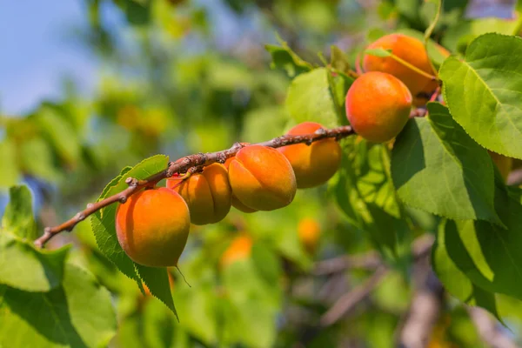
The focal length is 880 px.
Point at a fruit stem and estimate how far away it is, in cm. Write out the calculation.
Location: (414, 68)
Edge pixels: (390, 55), (438, 80)
Size in the image = sqrt((438 - 390)^2 + (80 - 55)^2) = 54 px
Physical size ≈ 3.7 cm
Depth = focal length * physical size / size in the image = 880 * 3.7 / 54 = 60.3 cm
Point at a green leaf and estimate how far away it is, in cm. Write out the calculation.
Location: (112, 242)
Edge pixels: (123, 170), (142, 291)
Size in the image = sqrt((142 - 123)^2 + (291 - 170)^2) = 122 px
Physical size ≈ 7.4 cm
Depth = focal length * physical size / size in the image = 880 * 7.4 / 122 = 53.4 cm
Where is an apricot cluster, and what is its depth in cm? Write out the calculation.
Location: (276, 166)
Edge pixels: (126, 250), (446, 55)
Size in the image = sqrt((446 - 126)^2 + (250 - 55)^2) = 375 px
Physical size ≈ 22.7 cm
Depth = focal length * physical size / size in the image = 880 * 22.7 / 375 = 53.3 cm
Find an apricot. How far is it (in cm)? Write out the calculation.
Location: (153, 227)
Edge pixels: (151, 266), (155, 189)
Size in the image = sqrt((155 - 151)^2 + (266 - 189)^2) = 77 px
Physical size ≈ 4.4 cm
Depth = focal length * physical size / size in the image = 880 * 4.4 / 77 = 50.3 cm
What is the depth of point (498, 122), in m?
0.545
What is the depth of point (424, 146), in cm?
57.3
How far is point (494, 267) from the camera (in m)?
0.579
